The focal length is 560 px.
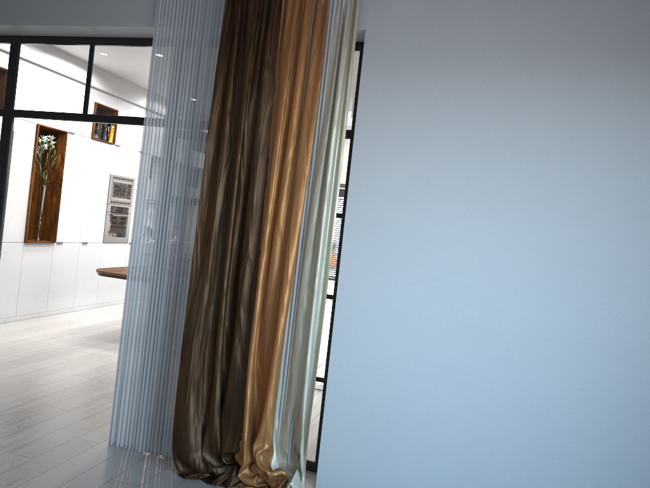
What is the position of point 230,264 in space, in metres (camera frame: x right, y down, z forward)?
(-0.56, 0.20, 3.31)

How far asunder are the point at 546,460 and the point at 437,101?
2020 millimetres

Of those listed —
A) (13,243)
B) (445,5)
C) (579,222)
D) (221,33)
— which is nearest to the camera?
(579,222)

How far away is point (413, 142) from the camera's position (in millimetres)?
3197

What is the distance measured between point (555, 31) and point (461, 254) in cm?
129

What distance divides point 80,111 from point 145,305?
155 centimetres

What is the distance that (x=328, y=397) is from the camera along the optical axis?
329 centimetres

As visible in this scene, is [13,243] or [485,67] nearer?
[485,67]

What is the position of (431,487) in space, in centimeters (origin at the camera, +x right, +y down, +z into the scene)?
(59, 143, 312)

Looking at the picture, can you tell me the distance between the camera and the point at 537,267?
300 centimetres

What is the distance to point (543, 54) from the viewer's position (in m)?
3.02

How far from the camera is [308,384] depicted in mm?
3182

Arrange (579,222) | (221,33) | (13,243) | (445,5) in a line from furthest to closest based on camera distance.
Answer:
1. (13,243)
2. (221,33)
3. (445,5)
4. (579,222)

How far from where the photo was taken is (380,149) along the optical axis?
10.7 ft

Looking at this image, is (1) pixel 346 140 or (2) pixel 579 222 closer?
(2) pixel 579 222

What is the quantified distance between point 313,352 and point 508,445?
1.17 metres

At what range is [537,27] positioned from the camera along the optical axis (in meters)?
3.04

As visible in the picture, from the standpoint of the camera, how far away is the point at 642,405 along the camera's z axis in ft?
9.37

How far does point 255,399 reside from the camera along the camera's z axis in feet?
10.8

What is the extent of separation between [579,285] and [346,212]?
131 cm

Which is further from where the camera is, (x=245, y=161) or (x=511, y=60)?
(x=245, y=161)

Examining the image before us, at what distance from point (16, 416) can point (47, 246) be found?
371cm

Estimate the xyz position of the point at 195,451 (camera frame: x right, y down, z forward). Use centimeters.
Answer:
(-75, 129, 326)
